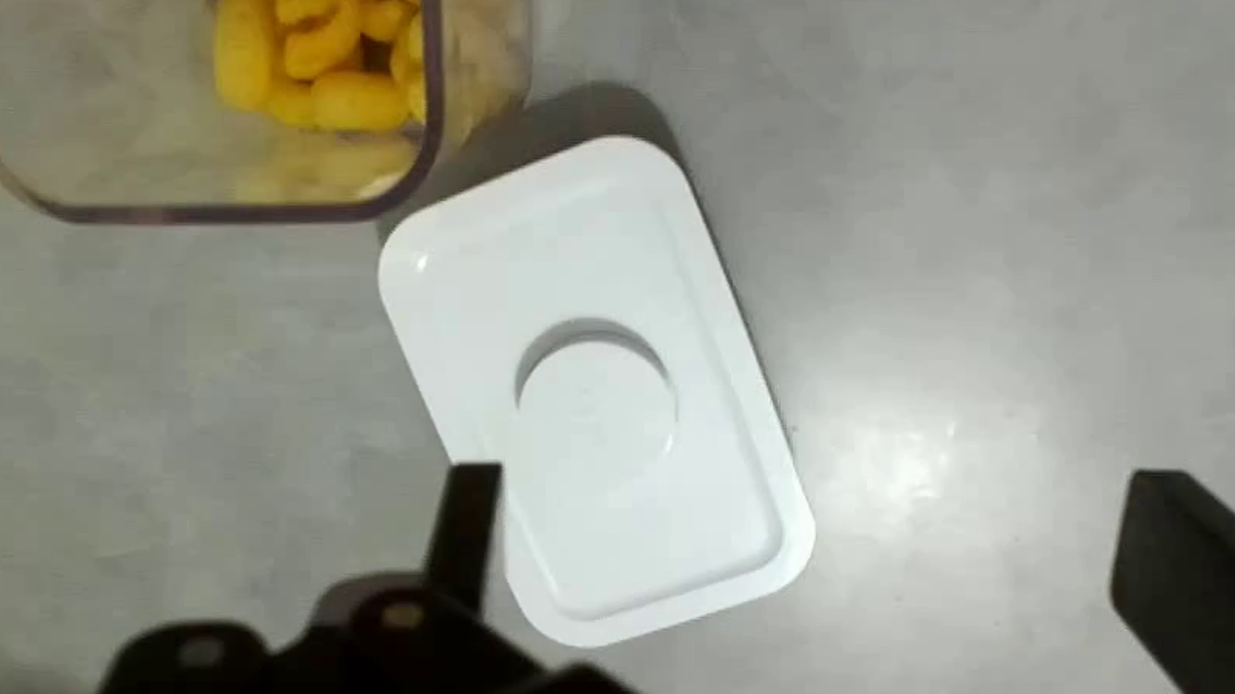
The distance between the camera and the round button comes out to 38.4 cm.
From the image, the width of the round button is estimated at 5.3 cm.
